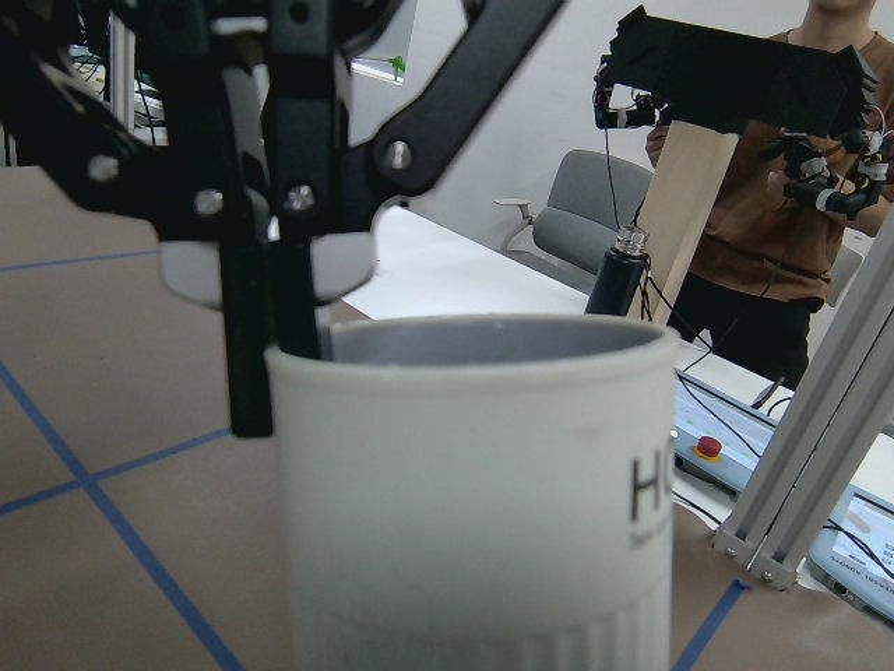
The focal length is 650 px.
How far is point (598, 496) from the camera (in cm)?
12.2
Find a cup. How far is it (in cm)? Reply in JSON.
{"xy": [477, 464], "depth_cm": 11.6}
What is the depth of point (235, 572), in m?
0.45
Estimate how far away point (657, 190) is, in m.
1.18
